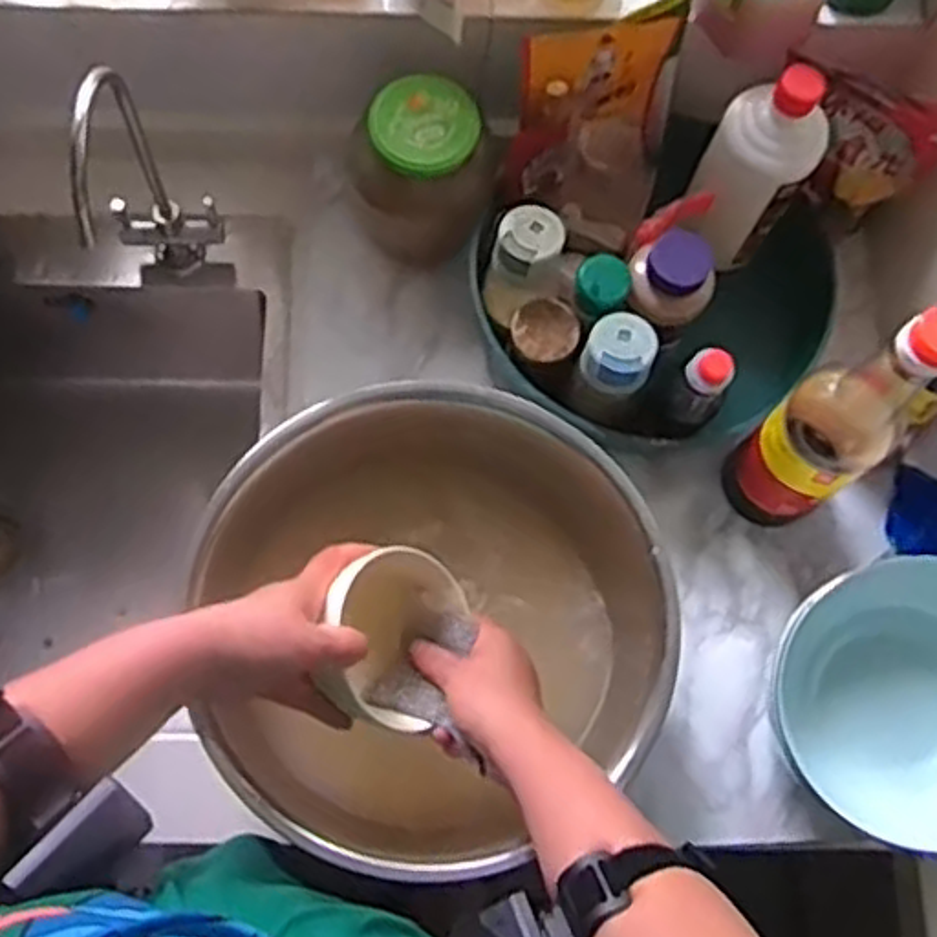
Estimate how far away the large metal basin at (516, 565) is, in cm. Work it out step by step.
Edge pixels: (433, 381), (433, 882)
Physical span ≈ 36.0 cm
Span in the image = 882 - 381 = 501 px
Focal length ≈ 1020 px
Depth = focal length · physical span / span in the image = 1020 · 36.0 / 501 = 73.3 cm
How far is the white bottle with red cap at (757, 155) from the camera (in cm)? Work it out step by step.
Edge pixels: (818, 70), (697, 233)
Physical span ≈ 15.1 cm
Span in the image = √((818 - 697)² + (233 - 70)²) = 203 px
Depth = focal length · physical span / span in the image = 1020 · 15.1 / 203 = 75.9 cm
